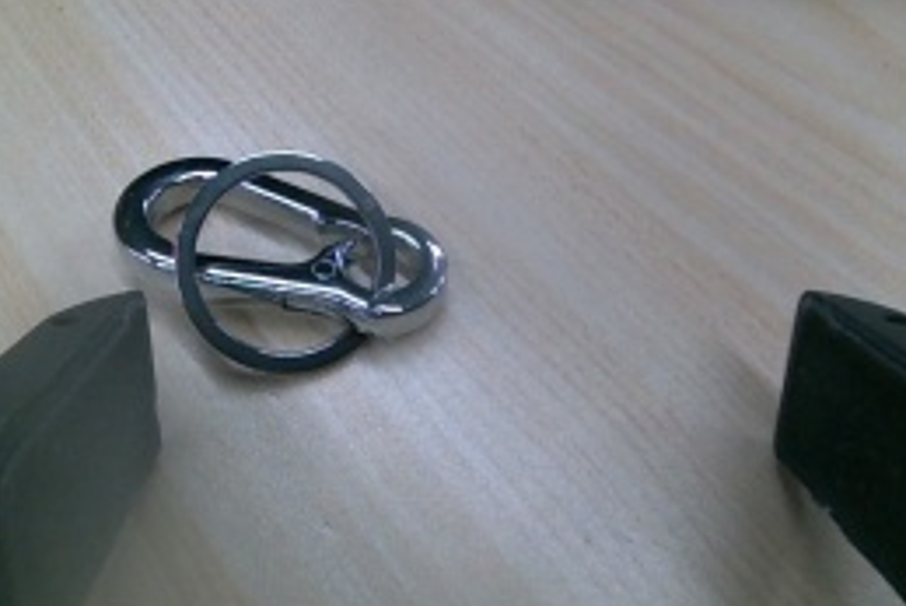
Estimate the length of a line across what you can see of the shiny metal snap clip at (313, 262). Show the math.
Actual span ~ 4.4 cm
Edge pixels: (138, 262), (446, 262)
Apparent span = 446 - 138 = 308 px
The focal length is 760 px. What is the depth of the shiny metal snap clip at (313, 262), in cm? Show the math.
Depth = focal length * actual span / apparent span = 760 * 4.4 / 308 = 10.9 cm
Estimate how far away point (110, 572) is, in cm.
9.4
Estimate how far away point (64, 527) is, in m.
0.068
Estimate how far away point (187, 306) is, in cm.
10.4
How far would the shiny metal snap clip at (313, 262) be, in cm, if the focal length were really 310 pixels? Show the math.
Depth = focal length * actual span / apparent span = 310 * 4.4 / 308 = 4.4 cm
